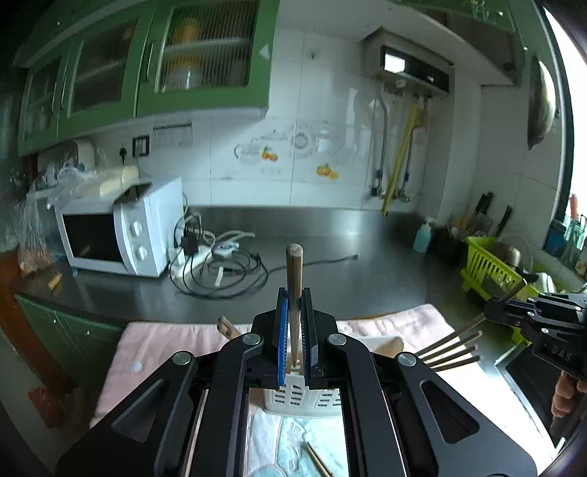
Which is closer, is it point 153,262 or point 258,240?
point 153,262

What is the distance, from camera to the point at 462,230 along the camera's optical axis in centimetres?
82.4

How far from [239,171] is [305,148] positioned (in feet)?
0.894

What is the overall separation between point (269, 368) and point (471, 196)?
1.208 m

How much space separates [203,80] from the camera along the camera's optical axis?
532mm

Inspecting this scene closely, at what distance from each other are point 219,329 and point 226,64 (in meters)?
0.653

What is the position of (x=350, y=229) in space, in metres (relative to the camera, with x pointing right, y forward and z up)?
(0.250, 1.006, 0.036)

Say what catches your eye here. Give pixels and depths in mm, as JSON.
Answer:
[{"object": "brown wooden chopstick", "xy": [293, 278], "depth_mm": 108}]

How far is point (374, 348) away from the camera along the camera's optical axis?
28.5 cm

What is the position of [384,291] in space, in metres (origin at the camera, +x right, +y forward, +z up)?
(0.272, 0.642, -0.167)

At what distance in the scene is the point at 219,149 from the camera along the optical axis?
2.590ft

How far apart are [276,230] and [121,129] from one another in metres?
0.821

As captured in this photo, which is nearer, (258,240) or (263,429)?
(263,429)

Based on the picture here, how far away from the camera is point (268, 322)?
95 mm

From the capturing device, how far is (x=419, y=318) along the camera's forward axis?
1.629 feet

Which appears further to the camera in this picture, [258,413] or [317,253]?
[317,253]

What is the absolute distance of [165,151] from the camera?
745mm

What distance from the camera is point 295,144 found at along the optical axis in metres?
0.834
